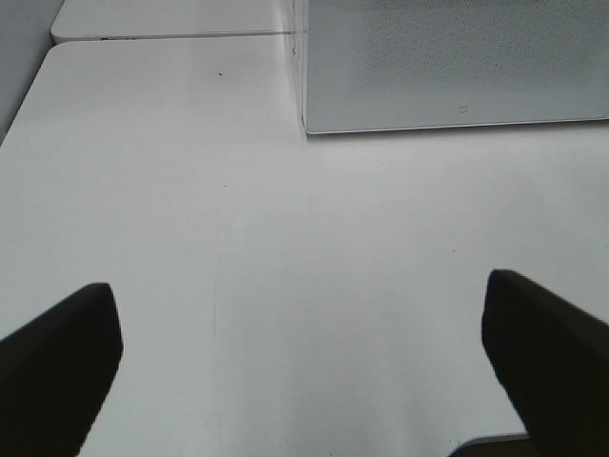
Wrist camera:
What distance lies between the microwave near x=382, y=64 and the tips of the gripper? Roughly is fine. about 40cm
